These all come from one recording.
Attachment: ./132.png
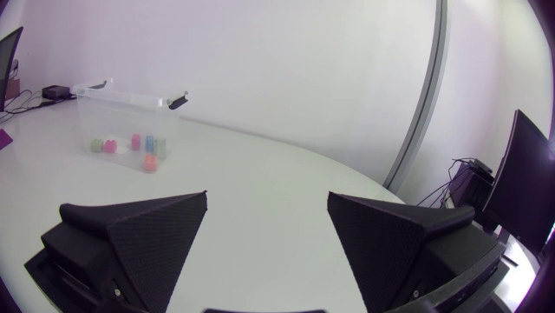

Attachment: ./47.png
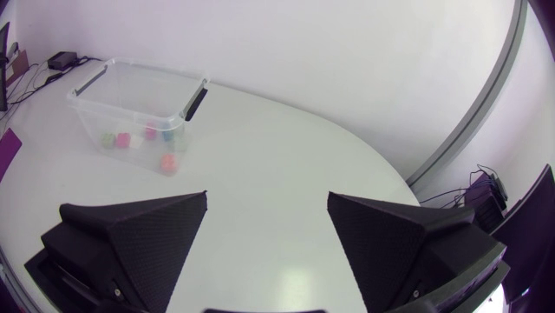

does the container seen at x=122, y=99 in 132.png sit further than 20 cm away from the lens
Yes.
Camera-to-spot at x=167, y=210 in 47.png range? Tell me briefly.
6.3 cm.
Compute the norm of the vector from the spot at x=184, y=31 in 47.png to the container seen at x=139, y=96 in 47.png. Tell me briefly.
roughly 31.3 cm
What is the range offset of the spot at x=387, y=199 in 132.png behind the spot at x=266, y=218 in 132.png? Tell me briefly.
Approximately 18.0 cm.
